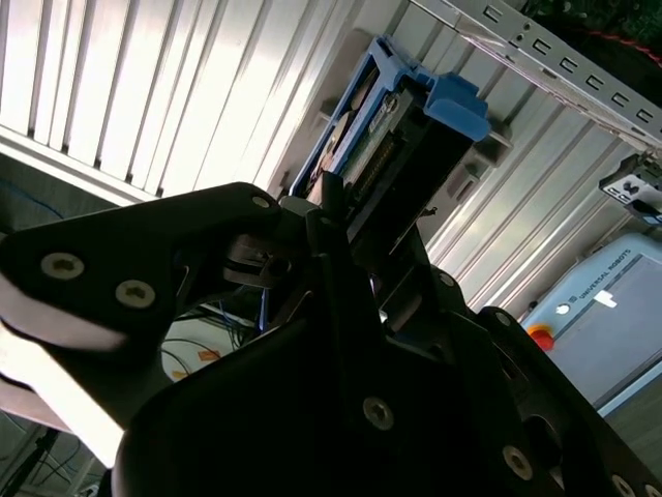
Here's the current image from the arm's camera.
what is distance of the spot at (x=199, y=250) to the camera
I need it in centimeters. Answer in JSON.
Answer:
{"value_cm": 9.4}
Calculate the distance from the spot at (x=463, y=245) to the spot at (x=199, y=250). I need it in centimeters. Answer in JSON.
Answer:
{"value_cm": 47.4}
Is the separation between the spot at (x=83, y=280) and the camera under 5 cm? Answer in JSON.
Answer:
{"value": false}
